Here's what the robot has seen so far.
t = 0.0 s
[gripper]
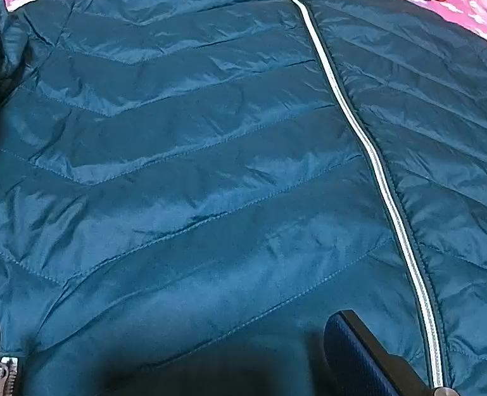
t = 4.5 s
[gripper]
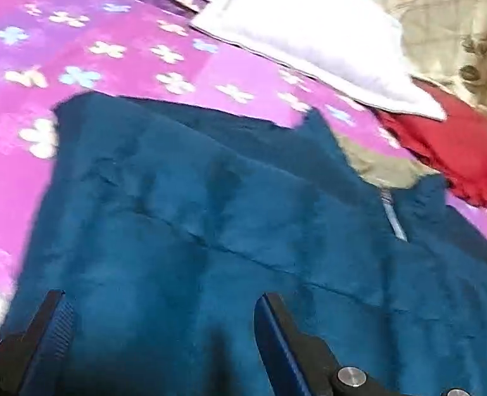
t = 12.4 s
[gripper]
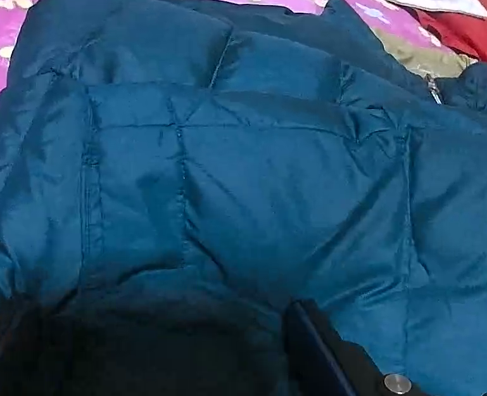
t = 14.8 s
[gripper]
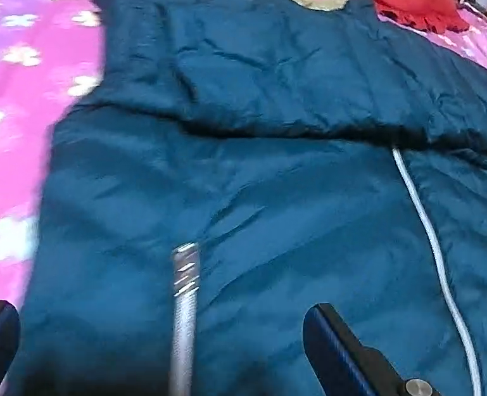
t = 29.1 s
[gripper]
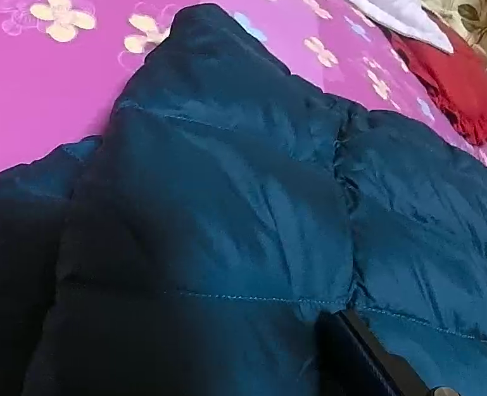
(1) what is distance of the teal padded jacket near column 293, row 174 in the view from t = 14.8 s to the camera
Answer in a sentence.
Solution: Its depth is about 0.261 metres.
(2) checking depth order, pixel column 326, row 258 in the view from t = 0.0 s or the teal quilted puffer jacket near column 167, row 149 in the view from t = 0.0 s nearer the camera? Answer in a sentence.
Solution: That's pixel column 326, row 258 in the view from t = 0.0 s.
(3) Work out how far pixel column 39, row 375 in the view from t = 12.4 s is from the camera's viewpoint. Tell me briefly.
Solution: 0.091 metres from the camera.
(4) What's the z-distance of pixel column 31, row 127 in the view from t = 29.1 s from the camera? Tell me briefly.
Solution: Looks like 0.137 metres.
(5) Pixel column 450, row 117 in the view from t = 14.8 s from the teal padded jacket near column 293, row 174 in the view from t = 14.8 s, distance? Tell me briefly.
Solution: approx 0.177 metres
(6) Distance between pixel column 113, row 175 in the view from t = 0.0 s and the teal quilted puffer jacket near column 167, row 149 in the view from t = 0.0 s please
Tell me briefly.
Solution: 0.032 metres or so.
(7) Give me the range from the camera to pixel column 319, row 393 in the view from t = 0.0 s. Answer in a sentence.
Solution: That's 0.123 metres.
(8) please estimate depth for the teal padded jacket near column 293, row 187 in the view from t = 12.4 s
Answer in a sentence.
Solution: It's 0.121 metres away.
